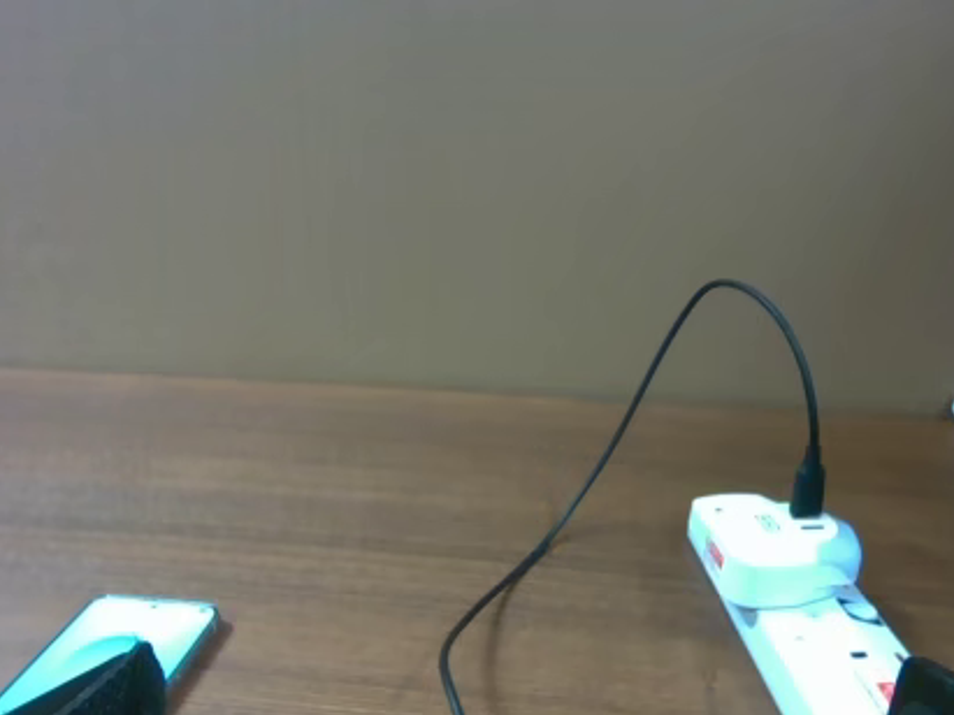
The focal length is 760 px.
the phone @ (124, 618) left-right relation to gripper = Left
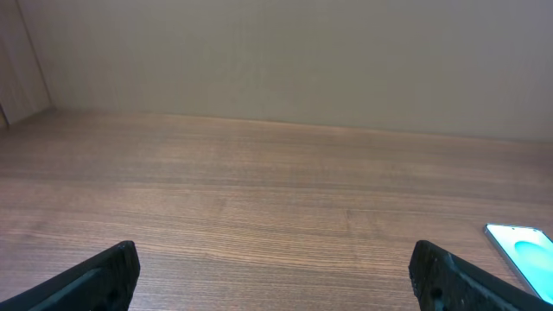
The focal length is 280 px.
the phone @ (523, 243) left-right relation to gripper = Right
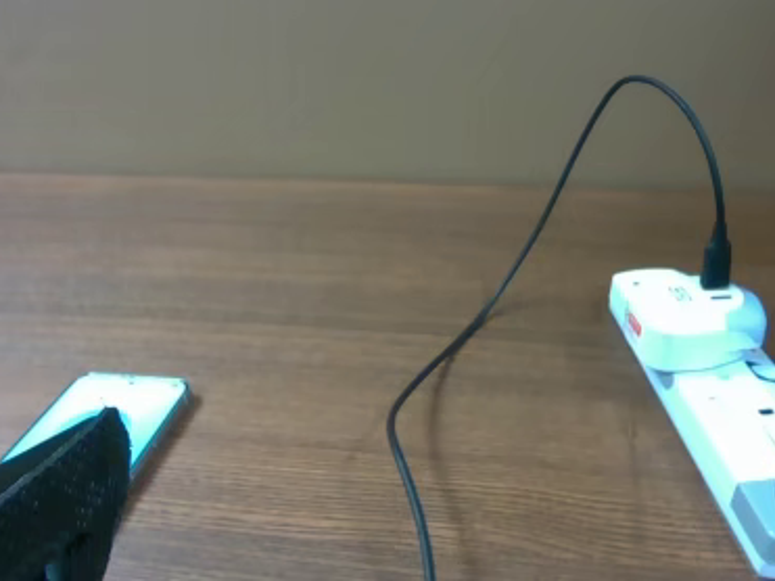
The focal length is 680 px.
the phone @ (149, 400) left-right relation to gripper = Left
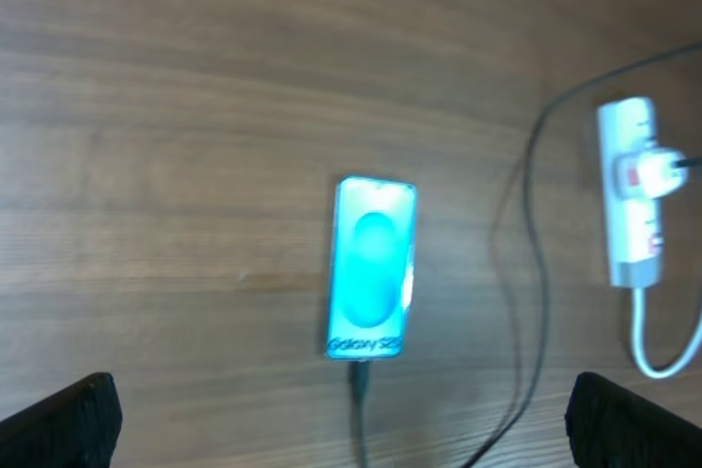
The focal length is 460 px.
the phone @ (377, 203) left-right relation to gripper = Right
